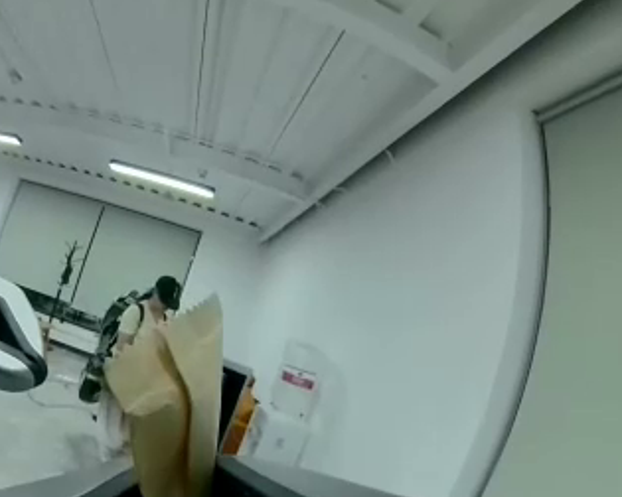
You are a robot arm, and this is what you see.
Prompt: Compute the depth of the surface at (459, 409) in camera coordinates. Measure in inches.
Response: It's about 38.6 inches away.

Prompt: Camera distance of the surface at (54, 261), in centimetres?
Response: I'd say 337.2 centimetres.

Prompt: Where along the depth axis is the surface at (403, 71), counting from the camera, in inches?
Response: Somewhere near 67.0 inches.

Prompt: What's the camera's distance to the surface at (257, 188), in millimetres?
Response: Its depth is about 3477 millimetres.

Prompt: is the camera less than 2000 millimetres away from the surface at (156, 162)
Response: no

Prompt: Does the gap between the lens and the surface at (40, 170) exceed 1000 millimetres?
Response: yes

